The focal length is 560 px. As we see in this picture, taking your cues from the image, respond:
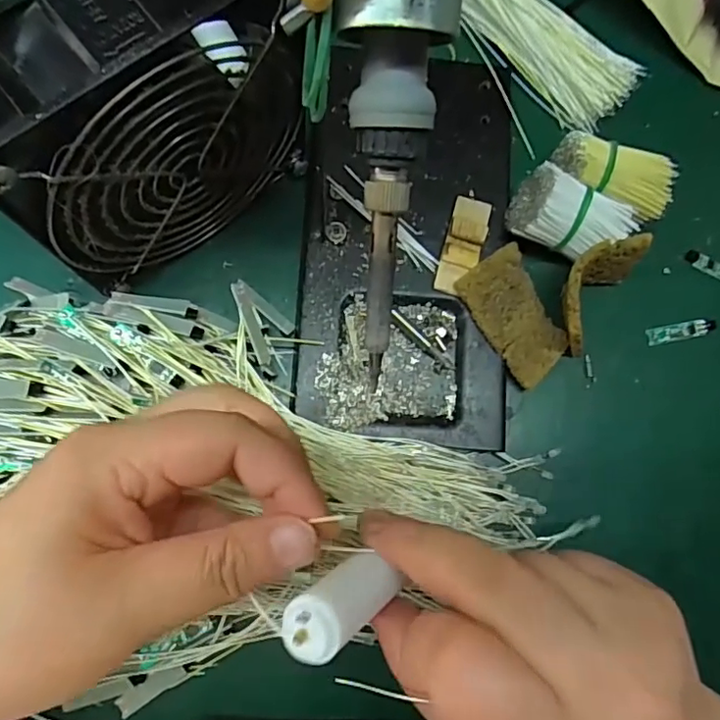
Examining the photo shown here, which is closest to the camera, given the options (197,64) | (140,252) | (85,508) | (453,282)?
(85,508)

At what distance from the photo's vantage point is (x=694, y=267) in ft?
0.993

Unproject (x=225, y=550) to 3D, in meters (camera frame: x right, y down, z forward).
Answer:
(-0.037, 0.052, 0.153)

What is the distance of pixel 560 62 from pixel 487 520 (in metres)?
0.240

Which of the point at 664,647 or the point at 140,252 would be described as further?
the point at 140,252

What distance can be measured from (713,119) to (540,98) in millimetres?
104

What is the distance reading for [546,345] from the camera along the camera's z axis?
280 mm

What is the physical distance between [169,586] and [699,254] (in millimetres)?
303

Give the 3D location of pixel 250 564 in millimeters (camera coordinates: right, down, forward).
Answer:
(-30, 56, 154)

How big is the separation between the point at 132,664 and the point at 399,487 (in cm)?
13.3

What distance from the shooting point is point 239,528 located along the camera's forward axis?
0.157m

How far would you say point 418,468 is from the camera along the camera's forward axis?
0.257 m

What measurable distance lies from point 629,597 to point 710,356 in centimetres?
18.9

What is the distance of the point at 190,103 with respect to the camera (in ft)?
0.622

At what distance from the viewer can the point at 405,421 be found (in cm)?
26.5

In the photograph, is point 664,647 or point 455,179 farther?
point 455,179

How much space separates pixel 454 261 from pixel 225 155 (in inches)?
4.57

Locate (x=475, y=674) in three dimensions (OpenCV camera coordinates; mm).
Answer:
(28, 76, 136)

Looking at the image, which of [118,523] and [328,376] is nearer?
[118,523]

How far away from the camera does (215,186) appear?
24.4 cm

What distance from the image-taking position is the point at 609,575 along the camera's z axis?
0.167 m

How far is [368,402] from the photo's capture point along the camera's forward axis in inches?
10.39

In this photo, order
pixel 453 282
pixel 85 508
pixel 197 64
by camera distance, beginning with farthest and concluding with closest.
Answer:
pixel 453 282
pixel 197 64
pixel 85 508
